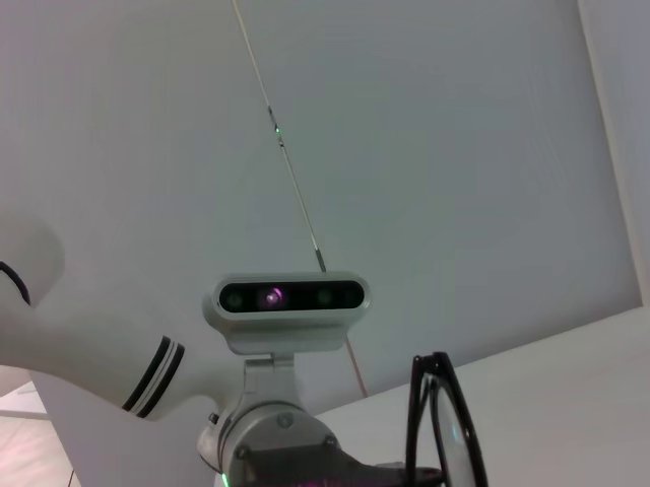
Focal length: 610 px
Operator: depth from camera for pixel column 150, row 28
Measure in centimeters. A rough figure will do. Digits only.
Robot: 71
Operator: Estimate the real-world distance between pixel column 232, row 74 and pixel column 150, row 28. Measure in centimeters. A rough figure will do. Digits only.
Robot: 10
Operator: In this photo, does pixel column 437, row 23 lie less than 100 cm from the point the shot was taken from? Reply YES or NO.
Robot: YES.
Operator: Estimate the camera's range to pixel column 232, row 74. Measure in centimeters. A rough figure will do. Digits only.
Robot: 73
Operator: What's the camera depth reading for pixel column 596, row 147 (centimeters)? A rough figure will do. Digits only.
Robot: 79
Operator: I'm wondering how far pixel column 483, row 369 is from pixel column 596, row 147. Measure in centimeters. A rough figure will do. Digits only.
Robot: 32
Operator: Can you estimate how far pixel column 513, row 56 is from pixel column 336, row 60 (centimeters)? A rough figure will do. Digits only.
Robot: 22
